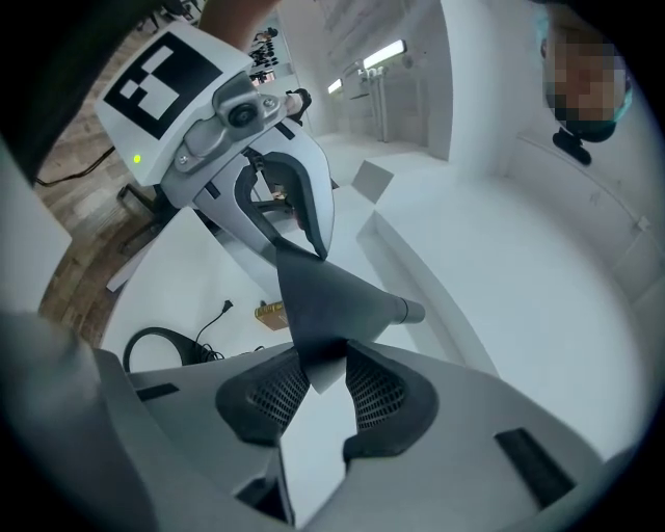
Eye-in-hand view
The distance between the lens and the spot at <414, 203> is 87.0 centimeters.
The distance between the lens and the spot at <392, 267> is 80.3 centimeters.
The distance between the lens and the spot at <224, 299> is 46.5 centimeters.
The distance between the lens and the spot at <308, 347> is 10.1 centimeters.
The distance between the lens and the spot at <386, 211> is 86.4 centimeters.
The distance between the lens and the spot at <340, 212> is 88.5 centimeters.
